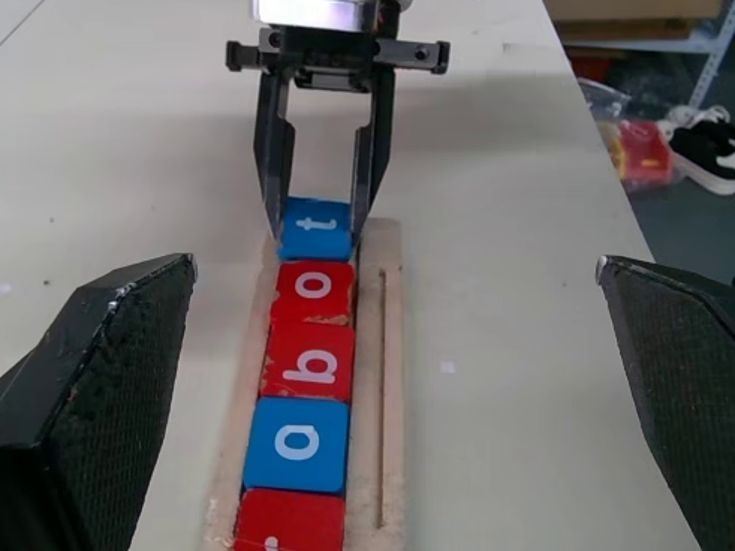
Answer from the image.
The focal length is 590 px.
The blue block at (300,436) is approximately 0.031 m in width.
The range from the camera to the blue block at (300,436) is 0.189 m.
